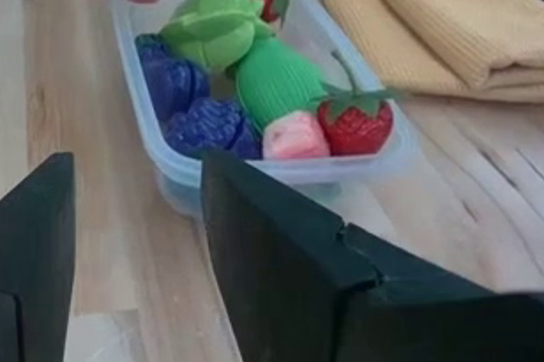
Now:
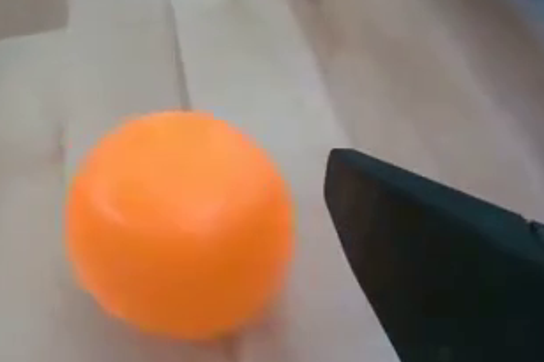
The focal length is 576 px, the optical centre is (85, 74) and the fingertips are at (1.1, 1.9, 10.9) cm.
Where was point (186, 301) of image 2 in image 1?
out of view
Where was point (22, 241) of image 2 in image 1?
out of view
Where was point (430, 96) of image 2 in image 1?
[82, 168]
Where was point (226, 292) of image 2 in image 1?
out of view
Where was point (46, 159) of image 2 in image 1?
out of view
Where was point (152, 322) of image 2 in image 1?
out of view
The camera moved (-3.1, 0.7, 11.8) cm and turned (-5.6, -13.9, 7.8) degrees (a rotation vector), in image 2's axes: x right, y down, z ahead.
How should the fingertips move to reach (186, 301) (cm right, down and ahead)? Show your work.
Match in image 1: out of view, so can't triangulate
Depth ≈ 11.4 cm
Right of the camera = (x - centre x) × depth / focal length = (186 - 85) × 11.4 / 576 = 2.0 cm
Down from the camera = (y - centre y) × depth / focal length = (301 - 74) × 11.4 / 576 = 4.5 cm
From the fingertips = (right, down, depth) - fingertips = (2.0, 4.5, 11.4) - (1.1, 1.9, 10.9) = (0.9, 2.6, 0.5) cm
Between the fingers? no
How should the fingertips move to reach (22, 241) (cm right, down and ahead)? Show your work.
Match in image 1: out of view, so can't triangulate
Depth ≈ 17.0 cm
Right of the camera = (x - centre x) × depth / focal length = (22 - 85) × 17.0 / 576 = -1.9 cm
Down from the camera = (y - centre y) × depth / focal length = (241 - 74) × 17.0 / 576 = 4.9 cm
From the fingertips = (right, down, depth) - fingertips = (-1.9, 4.9, 17.0) - (1.1, 1.9, 10.9) = (-3.0, 3.0, 6.1) cm
Between the fingers? no
